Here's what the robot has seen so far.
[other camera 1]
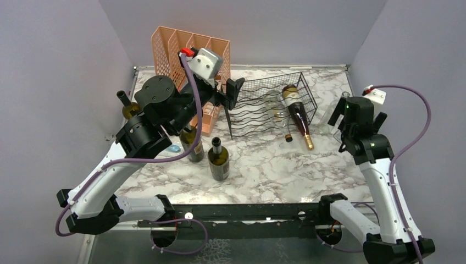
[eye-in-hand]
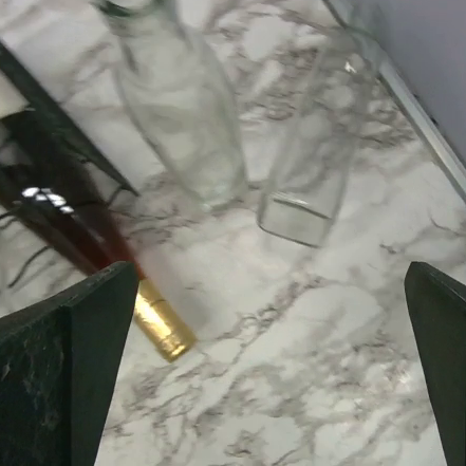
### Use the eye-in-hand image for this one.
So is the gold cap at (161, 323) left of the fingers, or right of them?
Left, judging by the image.

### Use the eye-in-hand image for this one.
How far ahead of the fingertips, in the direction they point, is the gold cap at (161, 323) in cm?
It's 7.5 cm.

